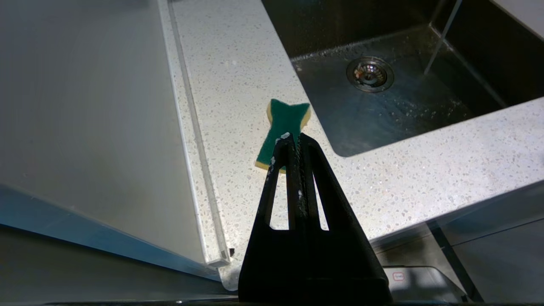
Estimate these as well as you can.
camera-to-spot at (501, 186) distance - 12.6 inches
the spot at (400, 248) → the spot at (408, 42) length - 32.7 inches
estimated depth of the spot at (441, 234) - 43.4 inches
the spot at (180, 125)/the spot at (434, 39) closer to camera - the spot at (180, 125)
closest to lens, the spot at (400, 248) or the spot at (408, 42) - the spot at (408, 42)
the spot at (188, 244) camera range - 8.2 inches
